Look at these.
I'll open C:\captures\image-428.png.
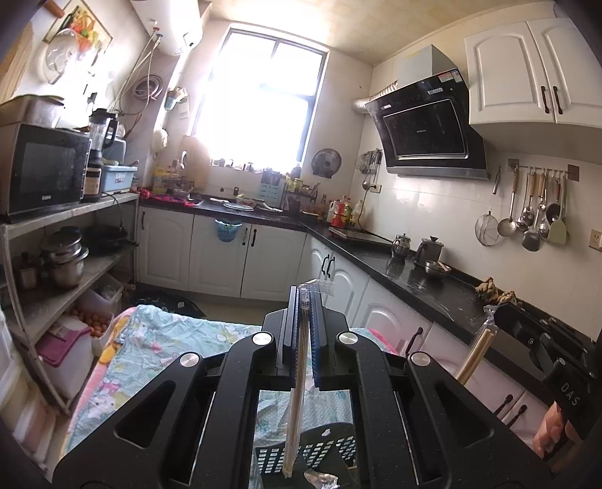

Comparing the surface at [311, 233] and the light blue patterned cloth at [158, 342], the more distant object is the surface at [311, 233].
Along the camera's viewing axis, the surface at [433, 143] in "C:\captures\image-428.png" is 1.1 m out.
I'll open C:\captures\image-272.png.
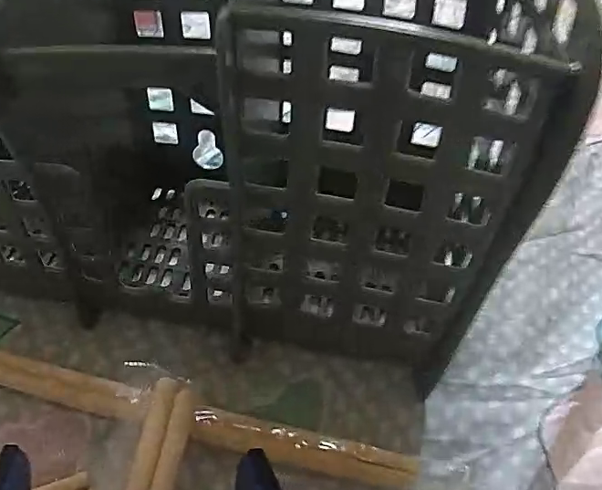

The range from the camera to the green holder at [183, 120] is 0.2 m.
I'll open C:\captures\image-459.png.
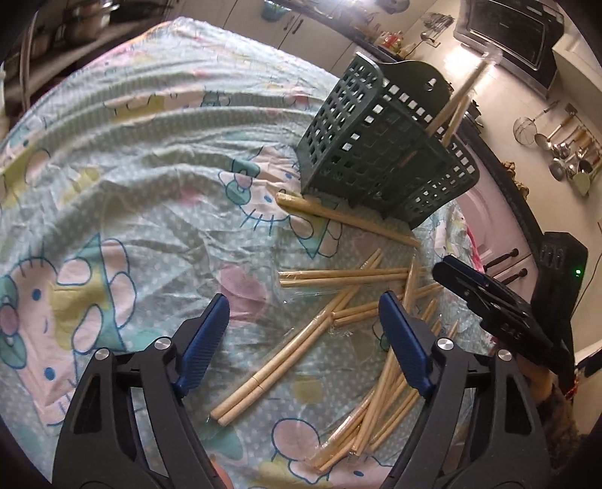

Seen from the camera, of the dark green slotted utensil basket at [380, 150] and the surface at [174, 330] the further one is the dark green slotted utensil basket at [380, 150].
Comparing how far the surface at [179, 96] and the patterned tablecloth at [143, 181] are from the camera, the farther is the surface at [179, 96].
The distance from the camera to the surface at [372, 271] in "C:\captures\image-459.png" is 0.2 m.
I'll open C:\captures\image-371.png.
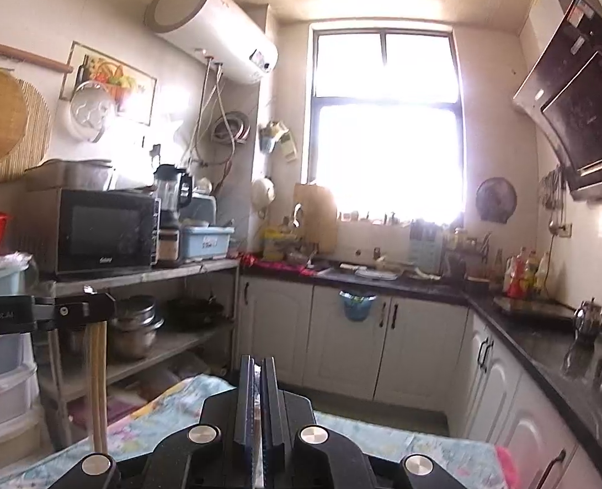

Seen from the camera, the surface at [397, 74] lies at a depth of 2.3 m.
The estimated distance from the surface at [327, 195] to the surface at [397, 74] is 1.1 m.
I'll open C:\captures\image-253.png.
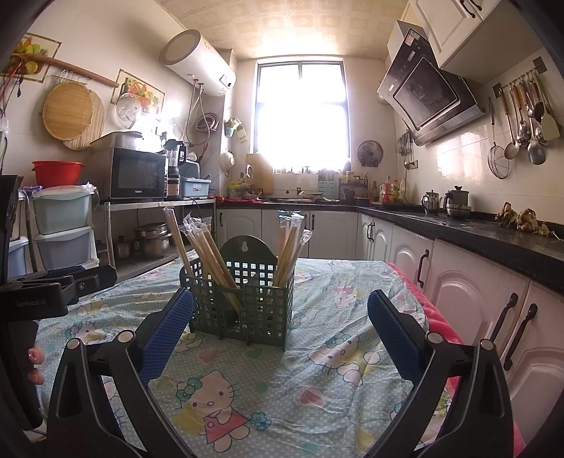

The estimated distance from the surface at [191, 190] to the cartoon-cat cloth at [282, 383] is 1.6 m.
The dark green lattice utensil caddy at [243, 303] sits 0.3 m from the camera.
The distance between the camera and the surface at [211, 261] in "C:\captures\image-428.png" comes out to 1.6 m.
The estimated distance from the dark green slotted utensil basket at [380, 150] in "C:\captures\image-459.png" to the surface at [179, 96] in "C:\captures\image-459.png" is 0.2 m.
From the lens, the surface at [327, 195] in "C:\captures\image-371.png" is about 2.3 m away.
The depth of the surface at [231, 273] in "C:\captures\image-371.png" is 1.9 m.
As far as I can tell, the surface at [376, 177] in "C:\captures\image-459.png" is 0.2 m from the camera.
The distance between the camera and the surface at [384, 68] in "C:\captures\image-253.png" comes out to 1.9 m.
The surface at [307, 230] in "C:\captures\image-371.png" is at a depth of 2.3 m.
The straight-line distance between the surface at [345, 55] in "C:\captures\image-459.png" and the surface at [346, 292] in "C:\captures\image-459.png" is 1.7 m.
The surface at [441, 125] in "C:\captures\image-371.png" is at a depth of 2.2 m.
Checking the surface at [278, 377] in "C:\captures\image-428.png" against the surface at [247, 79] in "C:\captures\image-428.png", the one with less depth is the surface at [278, 377] in "C:\captures\image-428.png".
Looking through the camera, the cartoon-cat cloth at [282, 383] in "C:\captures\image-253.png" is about 0.2 m away.
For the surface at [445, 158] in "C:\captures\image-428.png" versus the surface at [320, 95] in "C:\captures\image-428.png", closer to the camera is the surface at [445, 158] in "C:\captures\image-428.png".
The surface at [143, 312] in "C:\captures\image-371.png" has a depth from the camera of 1.2 m.
